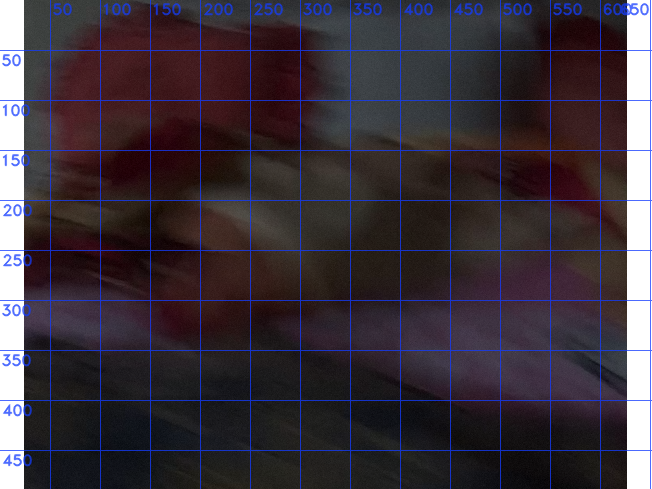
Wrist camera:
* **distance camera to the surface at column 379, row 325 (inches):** 9.1
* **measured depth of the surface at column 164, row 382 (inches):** 7.7
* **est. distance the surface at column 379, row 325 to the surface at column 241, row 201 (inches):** 3.9
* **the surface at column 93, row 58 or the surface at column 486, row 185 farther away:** surface at column 93, row 58
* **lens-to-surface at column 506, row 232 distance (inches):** 11.0
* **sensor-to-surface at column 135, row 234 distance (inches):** 10.8
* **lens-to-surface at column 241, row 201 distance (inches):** 10.5
